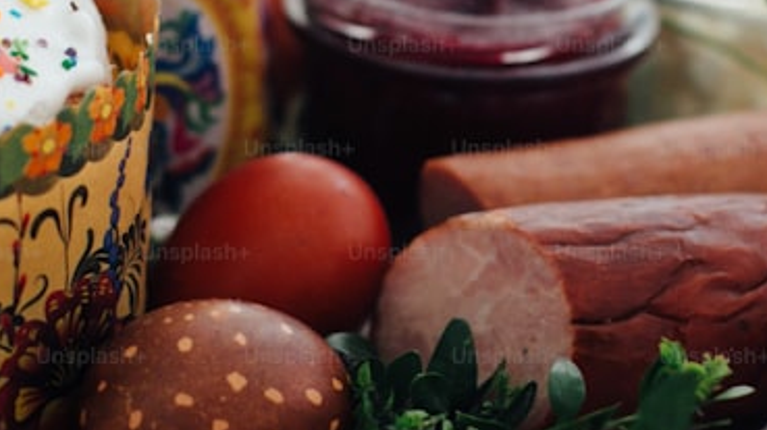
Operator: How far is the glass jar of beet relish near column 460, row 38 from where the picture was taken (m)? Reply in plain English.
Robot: The picture puts the glass jar of beet relish near column 460, row 38 at a depth of 0.675 m.
